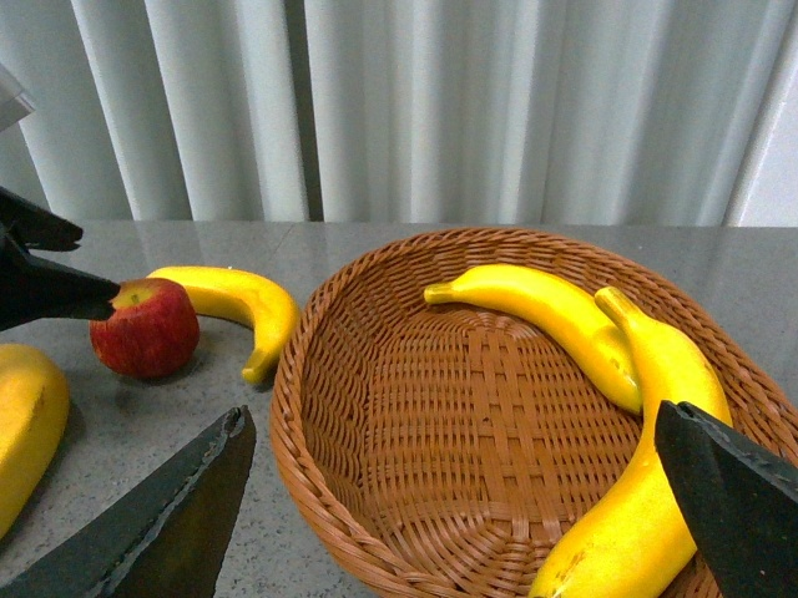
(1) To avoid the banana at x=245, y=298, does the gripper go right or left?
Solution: right
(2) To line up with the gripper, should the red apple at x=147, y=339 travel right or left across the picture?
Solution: right
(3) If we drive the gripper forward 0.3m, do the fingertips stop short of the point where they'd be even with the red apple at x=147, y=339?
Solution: no
